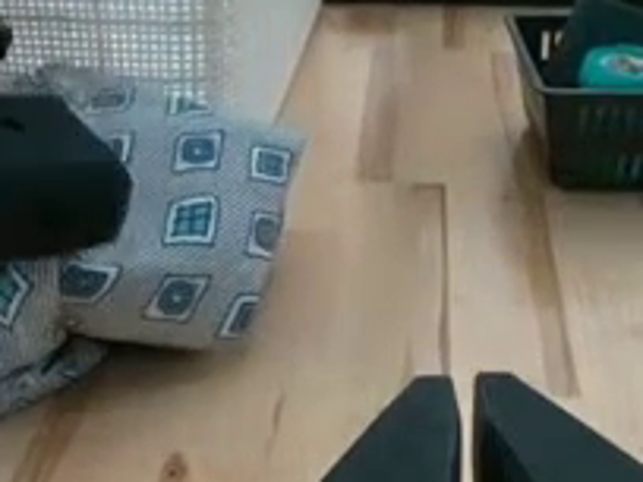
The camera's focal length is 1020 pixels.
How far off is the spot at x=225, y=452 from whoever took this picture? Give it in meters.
Estimated at 0.333 meters.
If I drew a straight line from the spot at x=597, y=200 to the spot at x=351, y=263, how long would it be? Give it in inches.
It comes to 5.1 inches.
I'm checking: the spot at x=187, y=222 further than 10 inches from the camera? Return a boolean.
true
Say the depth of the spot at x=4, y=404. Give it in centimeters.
35.0 centimeters or so.
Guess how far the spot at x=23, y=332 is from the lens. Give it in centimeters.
33.0 centimeters from the camera.
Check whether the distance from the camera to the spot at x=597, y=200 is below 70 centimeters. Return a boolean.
true
